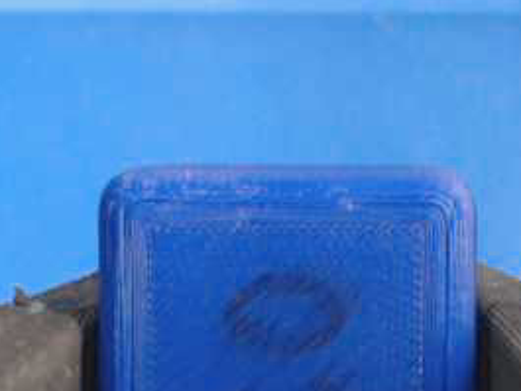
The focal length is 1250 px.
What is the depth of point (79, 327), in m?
0.129
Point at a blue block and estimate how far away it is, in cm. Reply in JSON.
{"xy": [289, 358], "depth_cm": 12.6}
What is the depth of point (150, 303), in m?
0.126
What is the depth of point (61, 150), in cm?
30.9
